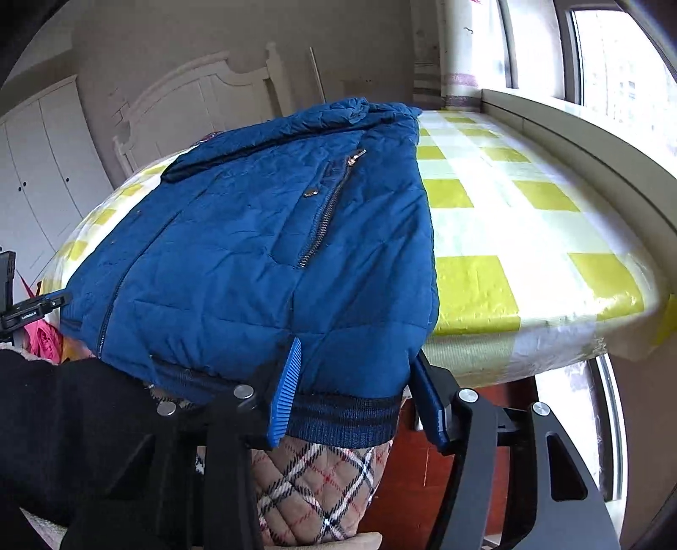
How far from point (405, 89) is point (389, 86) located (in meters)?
0.076

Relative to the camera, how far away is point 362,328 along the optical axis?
0.347 ft

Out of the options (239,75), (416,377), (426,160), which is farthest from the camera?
(239,75)

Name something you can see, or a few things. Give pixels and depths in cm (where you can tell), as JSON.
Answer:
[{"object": "sheet", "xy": [508, 203], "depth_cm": 17.3}, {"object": "black sleeve", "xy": [64, 423]}, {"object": "jacket", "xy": [254, 237], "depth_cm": 16.7}, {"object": "white headboard", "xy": [203, 97], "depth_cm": 102.4}, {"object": "window sill", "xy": [593, 140]}, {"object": "plaid quilted garment", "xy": [317, 495]}]

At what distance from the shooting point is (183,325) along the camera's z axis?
4.98 inches

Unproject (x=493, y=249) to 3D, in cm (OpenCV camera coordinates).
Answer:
(9.6, -1.9, 14.3)

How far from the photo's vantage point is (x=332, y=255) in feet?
0.455

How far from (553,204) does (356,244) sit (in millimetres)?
183

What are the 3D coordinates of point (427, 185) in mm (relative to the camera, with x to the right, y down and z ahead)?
(77, -84, 214)

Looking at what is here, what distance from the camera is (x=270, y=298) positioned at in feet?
0.419

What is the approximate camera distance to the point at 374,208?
0.161 m

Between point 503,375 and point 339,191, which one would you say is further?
point 339,191

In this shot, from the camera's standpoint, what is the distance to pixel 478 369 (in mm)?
121

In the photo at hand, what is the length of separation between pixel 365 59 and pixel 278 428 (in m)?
1.329

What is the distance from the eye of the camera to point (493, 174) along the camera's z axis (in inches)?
8.31

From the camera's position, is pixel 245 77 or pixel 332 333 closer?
pixel 332 333

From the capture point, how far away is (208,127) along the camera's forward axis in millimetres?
1154

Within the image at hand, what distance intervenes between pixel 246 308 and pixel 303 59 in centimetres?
130.6
